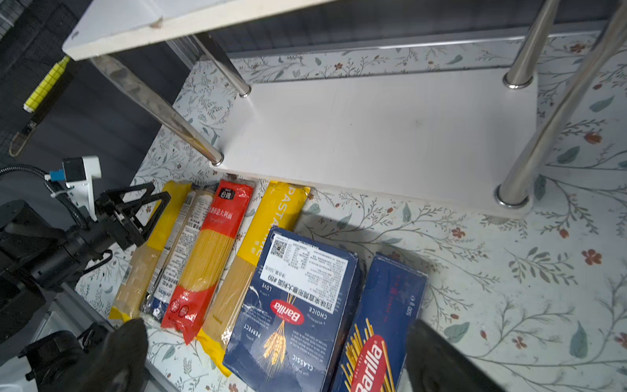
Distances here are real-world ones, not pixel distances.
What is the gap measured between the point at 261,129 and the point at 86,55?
28.9 centimetres

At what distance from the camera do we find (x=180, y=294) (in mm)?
467

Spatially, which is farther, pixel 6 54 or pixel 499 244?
pixel 6 54

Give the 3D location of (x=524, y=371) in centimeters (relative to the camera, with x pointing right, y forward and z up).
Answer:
(22.8, 33.6, -17.9)

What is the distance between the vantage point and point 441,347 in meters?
0.084

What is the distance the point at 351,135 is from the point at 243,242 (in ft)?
0.842

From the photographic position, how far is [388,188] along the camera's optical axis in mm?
385

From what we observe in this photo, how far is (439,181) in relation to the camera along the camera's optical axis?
0.369 meters

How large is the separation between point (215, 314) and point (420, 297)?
0.314m

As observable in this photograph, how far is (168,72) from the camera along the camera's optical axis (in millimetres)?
778

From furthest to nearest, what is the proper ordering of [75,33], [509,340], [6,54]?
[6,54] > [509,340] > [75,33]

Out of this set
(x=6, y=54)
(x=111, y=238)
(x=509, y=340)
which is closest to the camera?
(x=509, y=340)

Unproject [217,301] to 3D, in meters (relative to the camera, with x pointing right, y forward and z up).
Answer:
(-0.169, 0.446, -0.171)

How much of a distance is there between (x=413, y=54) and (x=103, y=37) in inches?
20.36

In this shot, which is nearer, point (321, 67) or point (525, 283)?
point (525, 283)

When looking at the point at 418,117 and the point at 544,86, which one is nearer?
the point at 418,117

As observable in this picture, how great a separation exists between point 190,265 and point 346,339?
307 mm

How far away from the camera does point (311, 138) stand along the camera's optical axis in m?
0.457

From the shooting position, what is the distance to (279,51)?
2.213 ft

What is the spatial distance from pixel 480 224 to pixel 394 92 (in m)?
0.218

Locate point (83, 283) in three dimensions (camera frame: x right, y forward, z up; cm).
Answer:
(-58.2, 59.9, -20.9)

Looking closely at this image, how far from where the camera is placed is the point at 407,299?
1.171 ft

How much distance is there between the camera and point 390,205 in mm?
445
